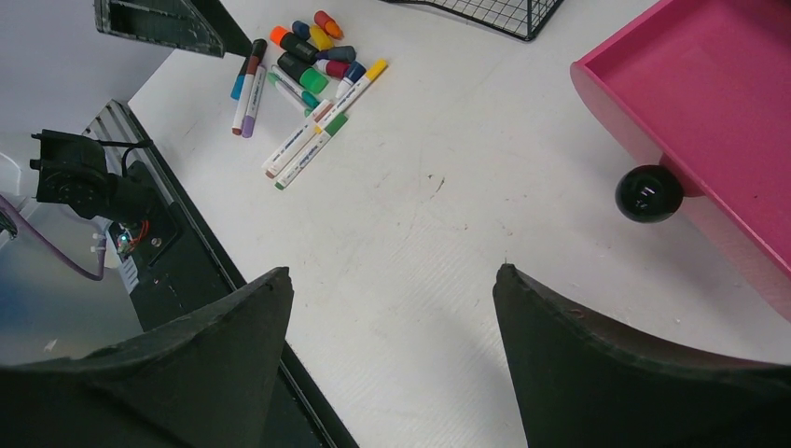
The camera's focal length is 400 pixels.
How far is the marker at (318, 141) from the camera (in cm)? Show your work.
Physical size ≈ 12.0 cm
Endpoints: (277, 188), (342, 115)
Size in the image = √((342 − 277)² + (188 − 115)²) = 98 px
Depth = focal length × physical size ÷ size in the image = 400 × 12.0 ÷ 98 = 49.0 cm
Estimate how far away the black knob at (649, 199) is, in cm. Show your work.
Physical size ≈ 2.8 cm
Endpoints: (649, 165), (649, 222)
Size in the image = 222 − 165 = 57 px
Depth = focal length × physical size ÷ size in the image = 400 × 2.8 ÷ 57 = 19.6 cm
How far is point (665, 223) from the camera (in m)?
0.325
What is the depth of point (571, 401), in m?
0.086
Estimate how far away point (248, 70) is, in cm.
58.3
